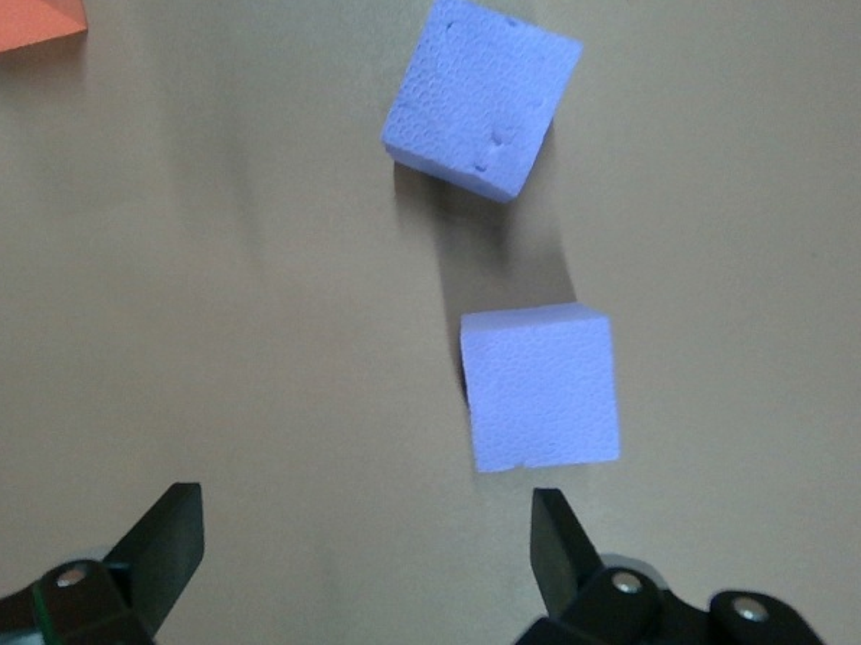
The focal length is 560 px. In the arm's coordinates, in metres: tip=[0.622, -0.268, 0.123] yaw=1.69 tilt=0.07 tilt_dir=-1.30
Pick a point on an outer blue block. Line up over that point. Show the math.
Outer blue block: at (538, 364)
Where the gripper would land: (401, 399)
Error right in the picture ≈ 0.060 m
Error up in the picture ≈ 0.032 m
Picture right, in the arm's axes = (cos(yaw), sin(yaw)) = (cos(1.69), sin(1.69)) = (-0.119, 0.993)
Picture up, in the arm's axes = (-sin(yaw), cos(yaw)) = (-0.993, -0.119)
Move = error right × picture right + error up × picture up = 0.060 × (-0.119, 0.993) + 0.032 × (-0.993, -0.119) = (-0.039, 0.056) m
New position = tip + move = (0.622, -0.268) + (-0.039, 0.056) = (0.583, -0.212) m
Distance to move = √((-0.039)² + 0.056²) = 0.068 m
Lined up already (within 0.02 m)? 0.068 ≥ 0.02, so no
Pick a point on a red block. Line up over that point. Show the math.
Red block: at (2, 2)
Where the gripper would land: (401, 399)
Error right in the picture ≈ -0.170 m
Error up in the picture ≈ 0.192 m
Picture right, in the arm's axes = (cos(yaw), sin(yaw)) = (cos(1.69), sin(1.69)) = (-0.119, 0.993)
Picture up, in the arm's axes = (-sin(yaw), cos(yaw)) = (-0.993, -0.119)
Move = error right × picture right + error up × picture up = -0.170 × (-0.119, 0.993) + 0.192 × (-0.993, -0.119) = (-0.170, -0.192) m
New position = tip + move = (0.622, -0.268) + (-0.170, -0.192) = (0.452, -0.460) m
Distance to move = √((-0.170)² + (-0.192)²) = 0.256 m
Lined up already (within 0.02 m)? 0.256 ≥ 0.02, so no
